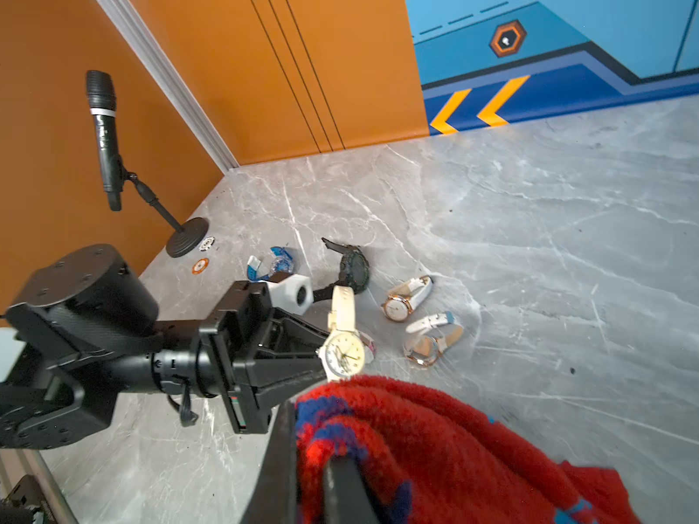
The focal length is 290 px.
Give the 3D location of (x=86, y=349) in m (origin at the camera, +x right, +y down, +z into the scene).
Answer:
(-0.181, 0.056, 0.187)

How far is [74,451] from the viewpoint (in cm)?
40.9

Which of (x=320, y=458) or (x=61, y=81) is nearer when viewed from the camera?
(x=320, y=458)

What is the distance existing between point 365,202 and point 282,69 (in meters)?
0.348

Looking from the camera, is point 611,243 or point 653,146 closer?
point 611,243

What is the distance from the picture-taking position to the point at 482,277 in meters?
0.353

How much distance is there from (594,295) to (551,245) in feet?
0.221

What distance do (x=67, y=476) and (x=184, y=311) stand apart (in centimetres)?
25.5

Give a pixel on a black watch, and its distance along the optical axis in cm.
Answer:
(353,270), 37.3 cm

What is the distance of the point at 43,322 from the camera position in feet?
0.561

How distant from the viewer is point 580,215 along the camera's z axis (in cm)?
35.8

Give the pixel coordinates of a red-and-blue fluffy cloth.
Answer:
(435, 435)

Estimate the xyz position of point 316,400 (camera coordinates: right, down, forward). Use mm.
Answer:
(-10, 38, 87)

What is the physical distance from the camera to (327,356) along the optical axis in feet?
0.677

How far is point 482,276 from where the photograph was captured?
13.95 inches

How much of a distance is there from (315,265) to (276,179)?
0.334 m

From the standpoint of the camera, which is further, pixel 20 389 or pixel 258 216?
pixel 258 216

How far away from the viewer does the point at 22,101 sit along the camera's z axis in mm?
504

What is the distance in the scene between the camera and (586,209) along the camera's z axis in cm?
36.0
